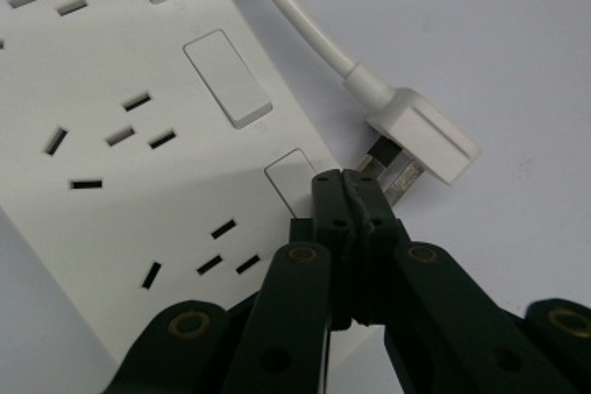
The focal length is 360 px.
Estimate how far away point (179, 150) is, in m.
0.104
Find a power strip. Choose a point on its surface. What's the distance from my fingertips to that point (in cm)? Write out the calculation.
Where the fingertips would meet: at (348, 203), depth ≈ 11.2 cm
Power strip: at (148, 153), depth ≈ 10.1 cm
Forward = object depth − fingertip depth = 10.1 − 11.2 = -1.1 cm
Right of the fingertips ≈ -5.8 cm
Down from the fingertips ≈ -1.4 cm
Distance = √(forward² + right² + down²) = √((-1.1)² + (-5.8)² + (-1.4)²) = 6.1 cm
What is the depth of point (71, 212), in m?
0.094
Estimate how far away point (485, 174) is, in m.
0.164
